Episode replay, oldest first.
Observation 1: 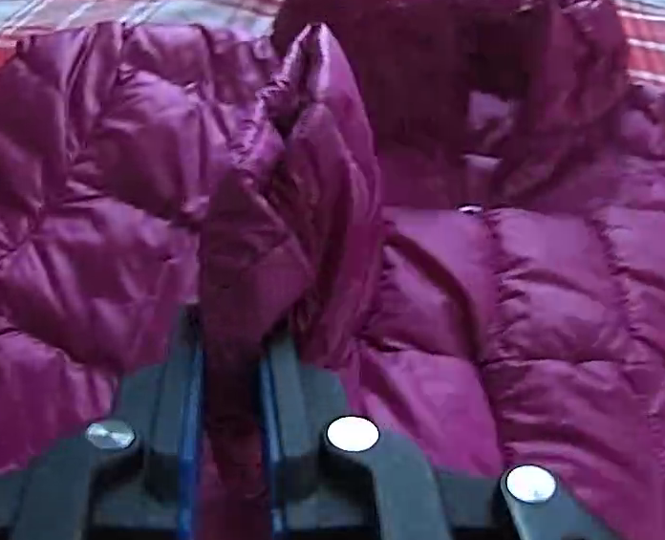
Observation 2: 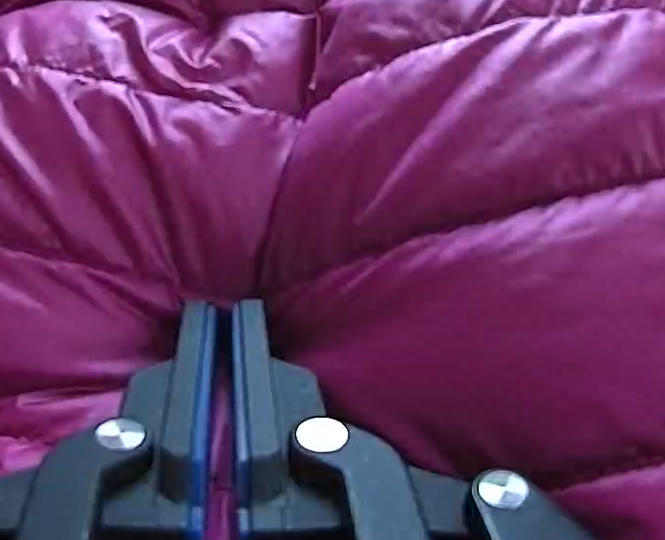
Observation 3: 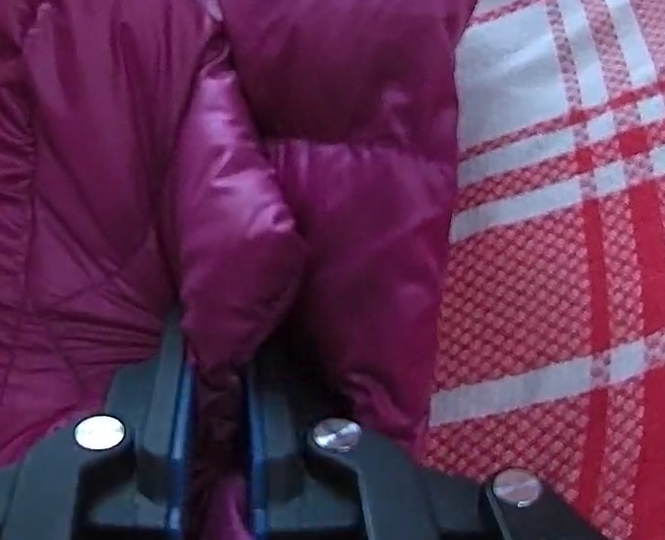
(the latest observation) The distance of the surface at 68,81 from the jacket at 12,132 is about 1.9 cm.
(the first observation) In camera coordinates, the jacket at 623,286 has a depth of 17.0 cm.
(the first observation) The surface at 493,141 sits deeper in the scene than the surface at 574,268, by 4.5 cm.
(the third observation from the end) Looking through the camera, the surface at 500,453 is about 14.1 cm away.
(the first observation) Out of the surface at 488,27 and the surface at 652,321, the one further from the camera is the surface at 488,27.
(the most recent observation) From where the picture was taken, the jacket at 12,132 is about 11.3 cm away.
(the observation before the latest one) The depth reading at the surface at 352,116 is 12.5 cm.
